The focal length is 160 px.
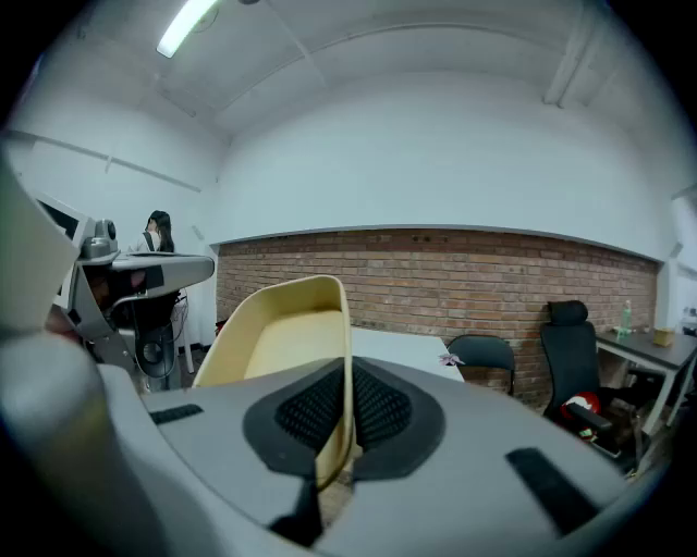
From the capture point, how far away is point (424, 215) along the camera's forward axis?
846 mm

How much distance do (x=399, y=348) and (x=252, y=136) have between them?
8.862 ft

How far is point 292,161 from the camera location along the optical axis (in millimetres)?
1192

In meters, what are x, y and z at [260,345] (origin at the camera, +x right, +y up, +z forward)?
(-0.093, -0.072, 0.153)

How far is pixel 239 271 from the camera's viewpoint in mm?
1606

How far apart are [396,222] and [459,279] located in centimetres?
51.3

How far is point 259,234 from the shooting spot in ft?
4.237

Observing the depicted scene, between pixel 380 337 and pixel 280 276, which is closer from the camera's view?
pixel 380 337

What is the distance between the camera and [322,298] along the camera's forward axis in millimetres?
169

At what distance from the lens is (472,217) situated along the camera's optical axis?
2.466 feet

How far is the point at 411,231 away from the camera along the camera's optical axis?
3.292 feet

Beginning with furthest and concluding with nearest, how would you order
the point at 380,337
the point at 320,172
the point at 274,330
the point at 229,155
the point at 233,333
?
the point at 229,155 > the point at 320,172 > the point at 380,337 > the point at 274,330 > the point at 233,333

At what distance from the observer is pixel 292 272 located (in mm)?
1326

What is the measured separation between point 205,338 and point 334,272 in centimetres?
212.3

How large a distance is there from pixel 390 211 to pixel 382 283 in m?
0.454

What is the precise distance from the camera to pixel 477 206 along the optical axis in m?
0.738

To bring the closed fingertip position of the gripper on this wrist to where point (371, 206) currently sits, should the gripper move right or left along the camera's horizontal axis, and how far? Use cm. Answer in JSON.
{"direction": "right", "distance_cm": 14.4}

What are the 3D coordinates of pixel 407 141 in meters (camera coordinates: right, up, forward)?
(0.384, 0.890, 0.866)

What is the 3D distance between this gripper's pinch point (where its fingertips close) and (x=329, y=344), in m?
0.041

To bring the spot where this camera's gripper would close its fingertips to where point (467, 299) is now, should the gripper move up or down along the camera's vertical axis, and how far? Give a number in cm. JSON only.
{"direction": "down", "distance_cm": 8.6}

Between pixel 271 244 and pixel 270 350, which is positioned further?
pixel 271 244

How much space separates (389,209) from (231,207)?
5.525ft

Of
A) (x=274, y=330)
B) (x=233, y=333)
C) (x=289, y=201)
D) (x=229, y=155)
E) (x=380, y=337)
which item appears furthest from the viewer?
(x=229, y=155)

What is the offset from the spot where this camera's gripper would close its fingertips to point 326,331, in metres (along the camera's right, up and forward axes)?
(-0.016, 0.000, 0.047)

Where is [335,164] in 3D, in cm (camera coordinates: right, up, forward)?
(-9.6, 80.4, 103.8)

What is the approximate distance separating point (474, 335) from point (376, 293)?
681 millimetres

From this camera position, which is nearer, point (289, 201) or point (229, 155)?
point (289, 201)
